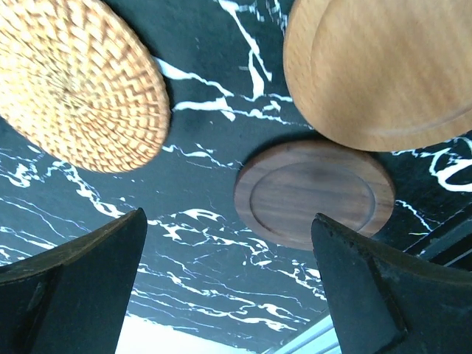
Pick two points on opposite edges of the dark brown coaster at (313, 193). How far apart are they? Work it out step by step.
Actual size ~ 8.7 cm
Edge pixels: (236, 210), (388, 175)
Size in pixels = sqrt((388 - 236)**2 + (210 - 175)**2) = 156 px
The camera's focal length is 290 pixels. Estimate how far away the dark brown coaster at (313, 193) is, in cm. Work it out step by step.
Distance = focal length * actual size / size in pixels = 290 * 8.7 / 156 = 16.2 cm
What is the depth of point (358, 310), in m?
0.092
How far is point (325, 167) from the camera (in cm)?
14.6
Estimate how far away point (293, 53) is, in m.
0.109
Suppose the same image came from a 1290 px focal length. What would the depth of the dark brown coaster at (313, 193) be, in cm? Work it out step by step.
Distance = focal length * actual size / size in pixels = 1290 * 8.7 / 156 = 71.9 cm
